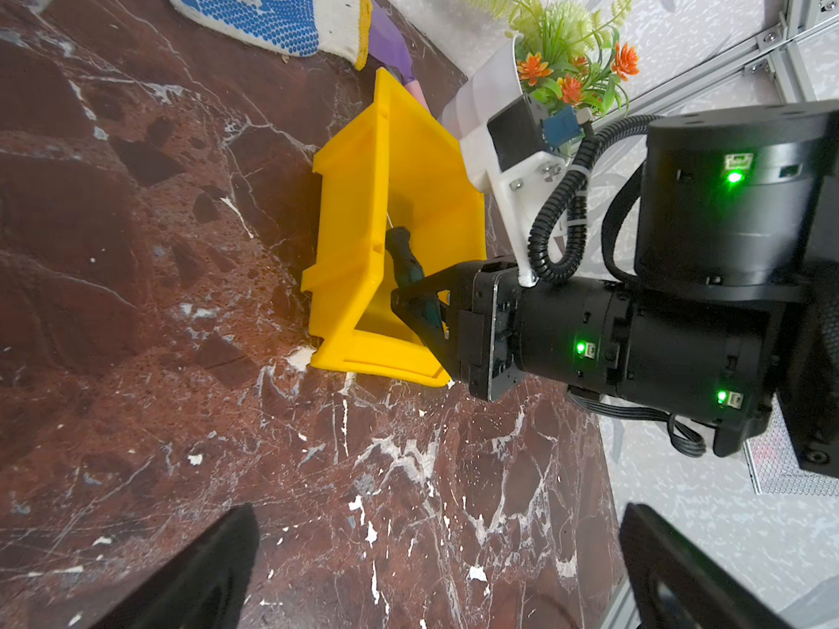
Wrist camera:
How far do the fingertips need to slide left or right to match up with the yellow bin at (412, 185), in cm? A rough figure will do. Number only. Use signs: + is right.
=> -2
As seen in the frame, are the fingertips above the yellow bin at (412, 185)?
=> no
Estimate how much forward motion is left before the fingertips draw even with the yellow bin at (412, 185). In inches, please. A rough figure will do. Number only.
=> 11
